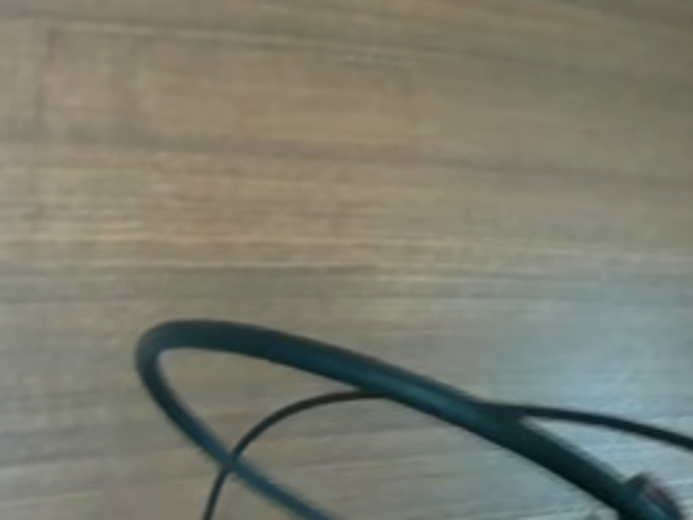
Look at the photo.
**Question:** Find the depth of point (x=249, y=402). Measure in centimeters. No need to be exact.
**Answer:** 38

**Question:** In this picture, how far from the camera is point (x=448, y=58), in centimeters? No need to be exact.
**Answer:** 44

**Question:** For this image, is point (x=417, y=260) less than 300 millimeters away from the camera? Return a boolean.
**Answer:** false

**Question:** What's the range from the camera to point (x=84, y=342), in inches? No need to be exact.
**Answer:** 14

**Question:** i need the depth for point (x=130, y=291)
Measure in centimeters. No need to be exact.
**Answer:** 37

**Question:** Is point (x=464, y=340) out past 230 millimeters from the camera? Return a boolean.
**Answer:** true

